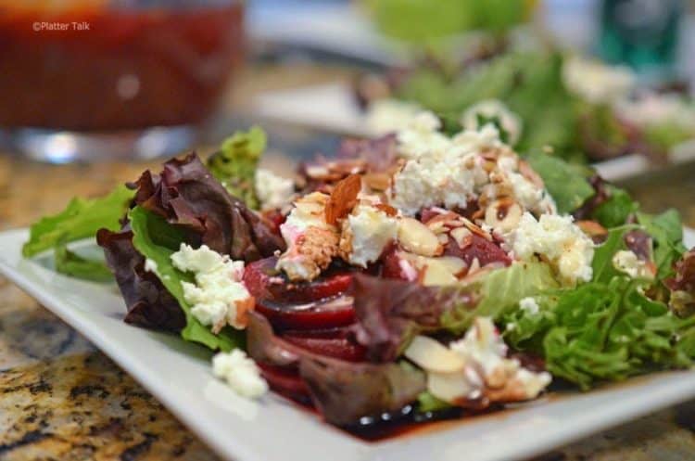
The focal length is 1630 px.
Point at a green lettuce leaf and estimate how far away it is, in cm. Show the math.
Pixel: (171, 277)
Edges: (134, 209), (221, 350)
Apparent size = √((221 - 134)² + (350 - 209)²) = 166 px
Physical size ≈ 5.2 cm
Depth = focal length × physical size / apparent size = 1630 × 5.2 / 166 = 51.1 cm
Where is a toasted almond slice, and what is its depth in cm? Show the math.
Pixel: (434, 355)
Edges: (408, 346), (463, 366)
Apparent size = √((463 - 408)² + (366 - 346)²) = 59 px
Physical size ≈ 1.7 cm
Depth = focal length × physical size / apparent size = 1630 × 1.7 / 59 = 47.0 cm
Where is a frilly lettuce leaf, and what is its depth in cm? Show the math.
Pixel: (435, 305)
Edges: (356, 326), (554, 279)
Apparent size = √((554 - 356)² + (326 - 279)²) = 204 px
Physical size ≈ 6.0 cm
Depth = focal length × physical size / apparent size = 1630 × 6.0 / 204 = 47.9 cm
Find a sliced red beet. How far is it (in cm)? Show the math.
Pixel: (291, 290)
Edges: (244, 280), (347, 288)
Apparent size = √((347 - 244)² + (288 - 280)²) = 103 px
Physical size ≈ 3.2 cm
Depth = focal length × physical size / apparent size = 1630 × 3.2 / 103 = 50.6 cm
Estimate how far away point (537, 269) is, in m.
0.512
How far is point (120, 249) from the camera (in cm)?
52.9
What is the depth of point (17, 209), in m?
0.743
